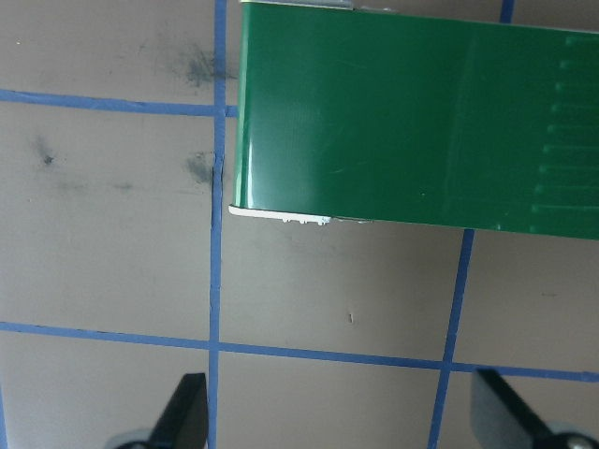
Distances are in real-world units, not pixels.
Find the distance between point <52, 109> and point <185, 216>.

16 centimeters.

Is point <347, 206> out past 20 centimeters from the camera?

Yes.

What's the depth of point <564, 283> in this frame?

42 centimeters.

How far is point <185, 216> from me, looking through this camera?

42 centimeters.

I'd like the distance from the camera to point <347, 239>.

42 centimeters.

